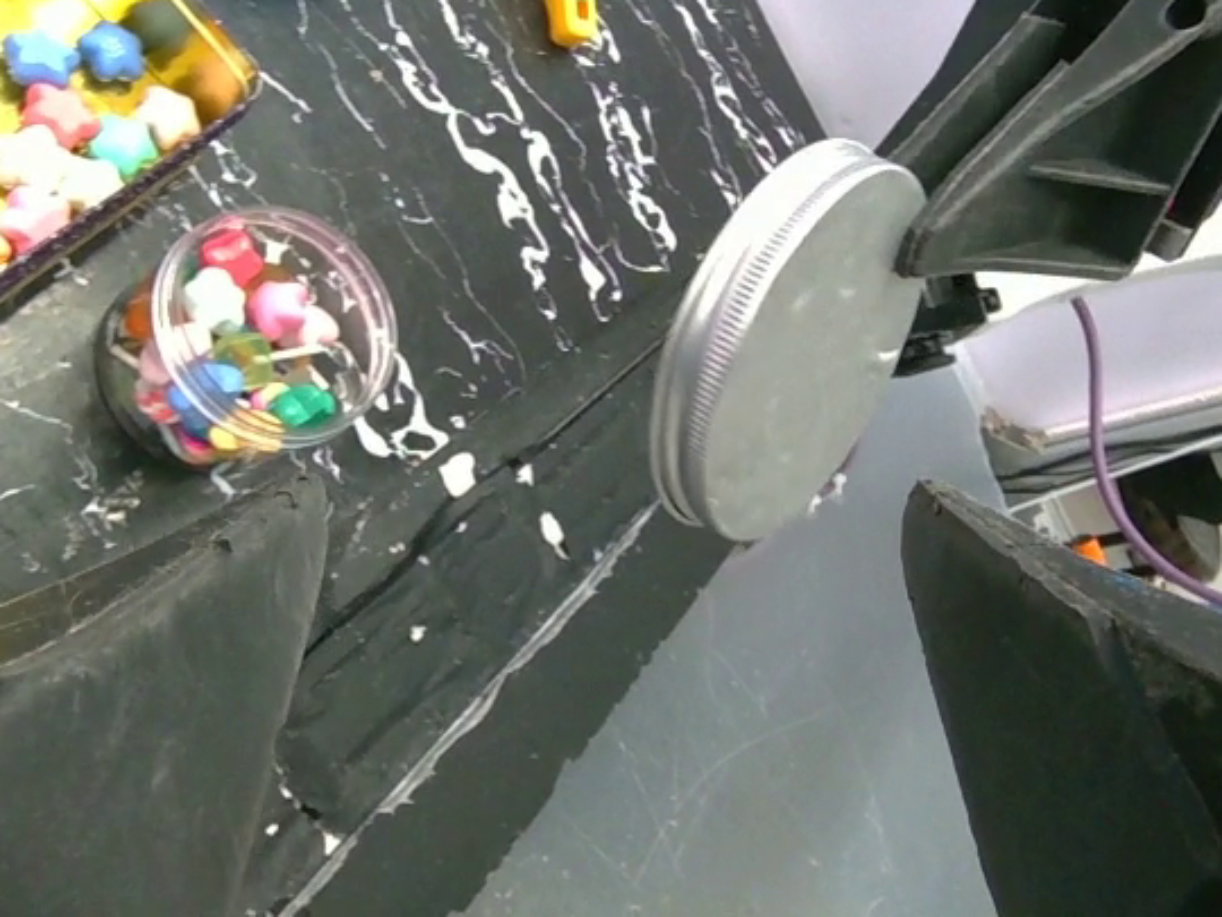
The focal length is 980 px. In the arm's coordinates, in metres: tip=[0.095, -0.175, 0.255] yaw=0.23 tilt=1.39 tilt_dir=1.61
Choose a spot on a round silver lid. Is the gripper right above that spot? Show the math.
Round silver lid: pixel (799, 304)
Where the gripper would land: (51, 664)
Error right in the image: about 0.032 m
Error up in the image: about 0.041 m
Image right, in the arm's axes = (cos(yaw), sin(yaw)) = (cos(0.23), sin(0.23)) = (0.974, 0.228)
Image up, in the arm's axes = (-sin(yaw), cos(yaw)) = (-0.228, 0.974)
Move = error right * image right + error up * image up = 0.032 * (0.974, 0.228) + 0.041 * (-0.228, 0.974) = (0.022, 0.047) m
New position = tip + move = (0.095, -0.175) + (0.022, 0.047) = (0.117, -0.128) m
Length of the move = sqrt(0.022^2 + 0.047^2) = 0.052 m
Lined up (within 0.02 m)? 0.052 >= 0.02, so no
